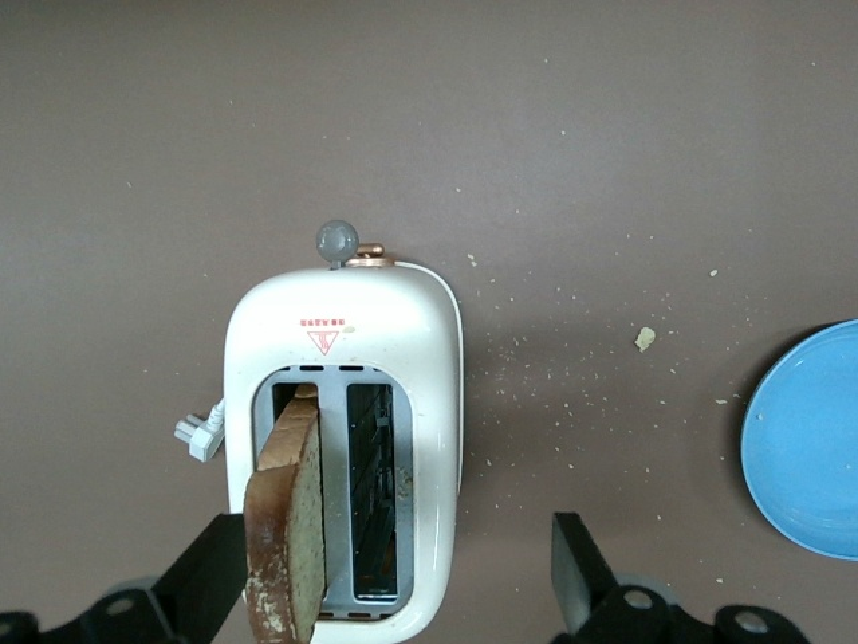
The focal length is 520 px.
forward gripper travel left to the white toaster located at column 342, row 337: 11.7 centimeters
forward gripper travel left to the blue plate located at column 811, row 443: 25.9 centimeters
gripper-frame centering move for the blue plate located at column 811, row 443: 32.3 centimeters to the right, 5.6 centimeters down
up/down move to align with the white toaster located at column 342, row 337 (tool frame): 4.7 centimeters up
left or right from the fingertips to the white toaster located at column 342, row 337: left
